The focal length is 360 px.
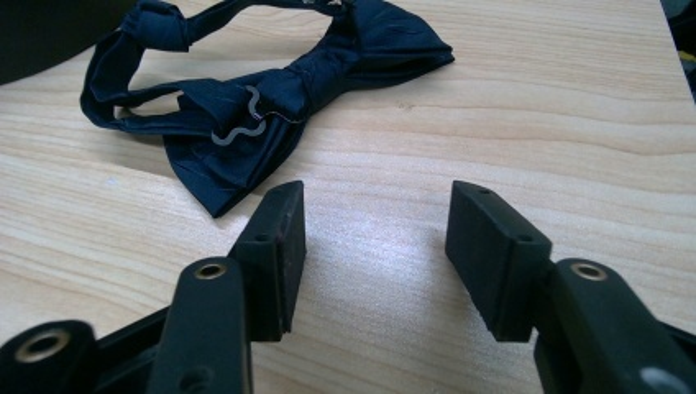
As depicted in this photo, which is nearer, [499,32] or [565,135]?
[565,135]

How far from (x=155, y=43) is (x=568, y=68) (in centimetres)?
16.4

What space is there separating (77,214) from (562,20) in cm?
21.5

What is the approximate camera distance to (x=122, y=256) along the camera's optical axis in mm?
110

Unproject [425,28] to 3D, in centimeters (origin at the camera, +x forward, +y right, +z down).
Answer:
(14.5, 3.2, -6.8)

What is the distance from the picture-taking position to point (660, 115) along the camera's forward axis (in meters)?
0.136

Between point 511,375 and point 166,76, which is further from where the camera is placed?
point 166,76

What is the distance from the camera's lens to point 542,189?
0.396ft

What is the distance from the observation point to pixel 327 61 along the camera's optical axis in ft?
0.425

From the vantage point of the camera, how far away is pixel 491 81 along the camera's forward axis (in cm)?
14.6

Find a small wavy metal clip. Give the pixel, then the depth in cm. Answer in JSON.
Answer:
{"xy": [260, 128], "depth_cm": 11.6}

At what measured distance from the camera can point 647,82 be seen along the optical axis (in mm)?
145

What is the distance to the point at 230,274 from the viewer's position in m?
0.062

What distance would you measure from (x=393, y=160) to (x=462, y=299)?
0.052 meters

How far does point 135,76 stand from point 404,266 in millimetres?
137

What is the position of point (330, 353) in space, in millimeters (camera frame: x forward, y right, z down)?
(96, -5, 43)

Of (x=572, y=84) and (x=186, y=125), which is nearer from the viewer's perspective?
(x=186, y=125)

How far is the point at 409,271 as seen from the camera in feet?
0.352
